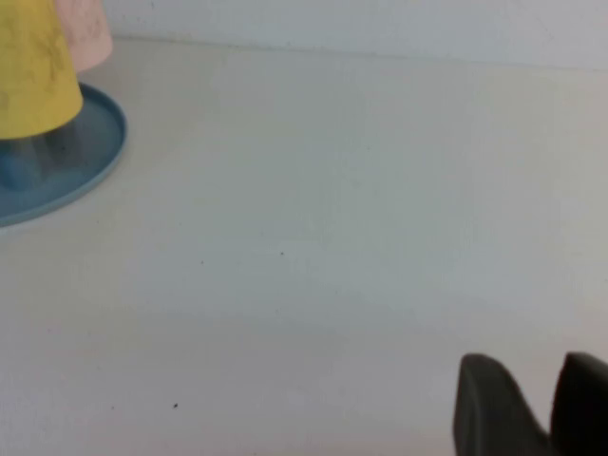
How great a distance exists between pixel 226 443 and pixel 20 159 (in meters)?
0.23

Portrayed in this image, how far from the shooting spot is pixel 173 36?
0.52 m

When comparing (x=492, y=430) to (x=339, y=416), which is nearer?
(x=492, y=430)

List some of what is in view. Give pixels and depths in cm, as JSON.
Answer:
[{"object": "stand", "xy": [90, 152], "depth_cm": 39.4}, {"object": "yellow cup", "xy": [28, 66], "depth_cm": 30.0}]

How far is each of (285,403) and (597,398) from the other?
0.18 m

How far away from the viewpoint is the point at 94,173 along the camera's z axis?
379mm

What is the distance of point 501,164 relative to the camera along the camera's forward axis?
40.8cm

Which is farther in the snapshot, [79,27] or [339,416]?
[79,27]

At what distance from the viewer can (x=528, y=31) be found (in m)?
0.50

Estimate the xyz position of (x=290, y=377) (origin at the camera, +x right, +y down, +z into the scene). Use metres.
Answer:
(-0.006, 0.065, 0.272)

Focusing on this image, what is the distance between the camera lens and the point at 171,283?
1.024 ft

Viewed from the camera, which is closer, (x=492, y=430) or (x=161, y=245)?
(x=492, y=430)

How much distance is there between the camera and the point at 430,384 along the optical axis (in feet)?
0.90

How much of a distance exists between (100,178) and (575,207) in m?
0.31

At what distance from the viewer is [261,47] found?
523 mm

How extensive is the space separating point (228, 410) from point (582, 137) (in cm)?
34.1

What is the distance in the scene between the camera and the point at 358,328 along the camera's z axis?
0.970 feet

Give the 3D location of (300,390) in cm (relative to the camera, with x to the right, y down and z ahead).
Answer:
(-0.1, 7.0, 26.7)
